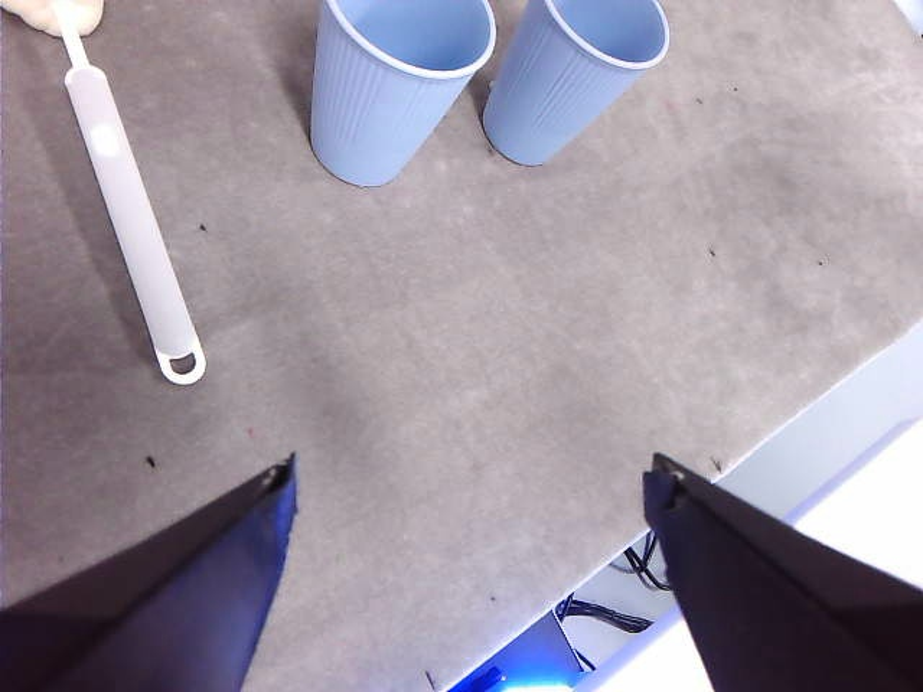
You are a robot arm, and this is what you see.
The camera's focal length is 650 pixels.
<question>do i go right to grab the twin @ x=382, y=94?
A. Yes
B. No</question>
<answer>B</answer>
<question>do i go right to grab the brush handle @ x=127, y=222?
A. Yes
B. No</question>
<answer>B</answer>
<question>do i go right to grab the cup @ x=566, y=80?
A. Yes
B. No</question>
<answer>A</answer>
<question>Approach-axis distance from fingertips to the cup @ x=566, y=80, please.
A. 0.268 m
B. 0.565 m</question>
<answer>A</answer>
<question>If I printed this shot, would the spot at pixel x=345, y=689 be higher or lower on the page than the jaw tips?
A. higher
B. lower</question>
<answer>B</answer>
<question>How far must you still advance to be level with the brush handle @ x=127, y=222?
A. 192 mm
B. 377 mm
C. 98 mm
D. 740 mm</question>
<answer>A</answer>
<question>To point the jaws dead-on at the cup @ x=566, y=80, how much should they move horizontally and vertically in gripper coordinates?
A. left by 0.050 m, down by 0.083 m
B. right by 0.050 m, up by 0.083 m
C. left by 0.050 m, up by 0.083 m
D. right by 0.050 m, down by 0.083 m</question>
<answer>B</answer>
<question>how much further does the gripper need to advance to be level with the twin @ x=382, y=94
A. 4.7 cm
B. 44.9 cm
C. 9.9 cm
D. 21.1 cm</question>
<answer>D</answer>
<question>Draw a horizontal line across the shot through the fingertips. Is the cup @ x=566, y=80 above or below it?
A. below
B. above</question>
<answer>B</answer>
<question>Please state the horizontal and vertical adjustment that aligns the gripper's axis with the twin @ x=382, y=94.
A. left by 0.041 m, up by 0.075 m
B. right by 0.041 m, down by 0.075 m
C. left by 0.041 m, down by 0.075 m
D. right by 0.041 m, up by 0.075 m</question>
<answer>A</answer>
